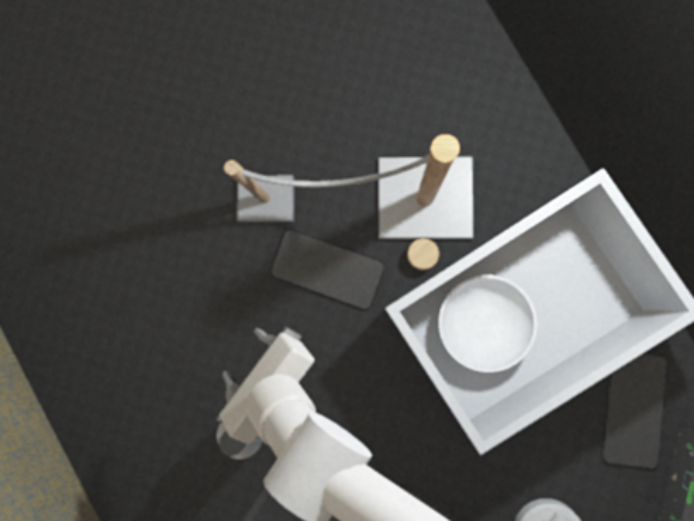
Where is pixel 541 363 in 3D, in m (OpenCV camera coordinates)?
(0.263, 0.140, 1.114)

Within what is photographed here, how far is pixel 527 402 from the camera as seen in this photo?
1.006 meters

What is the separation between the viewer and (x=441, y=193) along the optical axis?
3.677 feet

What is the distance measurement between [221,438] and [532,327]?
0.426 meters

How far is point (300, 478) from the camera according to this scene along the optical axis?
69.3 cm

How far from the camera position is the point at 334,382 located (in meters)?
1.128

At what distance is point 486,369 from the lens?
106.5cm

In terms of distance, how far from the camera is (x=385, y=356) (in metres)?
1.127

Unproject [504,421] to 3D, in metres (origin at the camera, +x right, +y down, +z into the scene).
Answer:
(0.188, 0.192, 0.977)

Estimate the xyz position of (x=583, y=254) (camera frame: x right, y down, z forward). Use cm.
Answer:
(32.1, -0.9, 112.0)

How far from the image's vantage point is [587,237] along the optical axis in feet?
3.678

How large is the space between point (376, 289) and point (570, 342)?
0.272 metres

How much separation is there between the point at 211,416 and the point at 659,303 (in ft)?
2.002

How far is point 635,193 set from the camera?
165.4cm

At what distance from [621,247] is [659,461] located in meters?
0.302

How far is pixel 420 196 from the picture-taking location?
3.458 ft

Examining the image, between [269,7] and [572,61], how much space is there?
0.693 m
